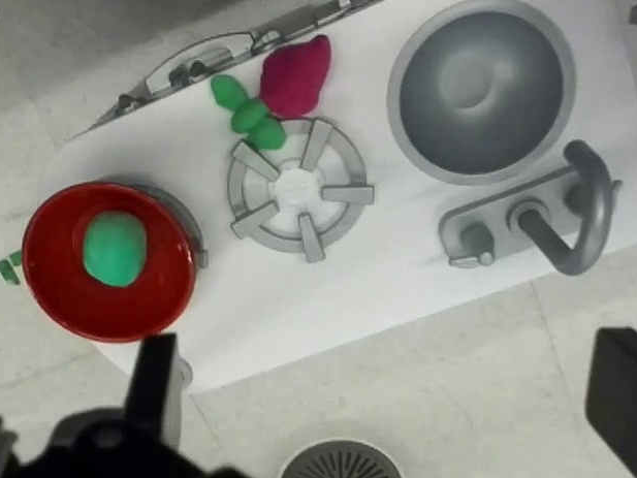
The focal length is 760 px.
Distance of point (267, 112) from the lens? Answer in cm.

68.7 cm from the camera.

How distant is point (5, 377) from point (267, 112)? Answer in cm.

Approximately 89.1 cm.

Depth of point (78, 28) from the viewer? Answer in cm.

About 112.4 cm from the camera.

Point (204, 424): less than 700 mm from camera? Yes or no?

No.

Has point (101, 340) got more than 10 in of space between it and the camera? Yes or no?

Yes.

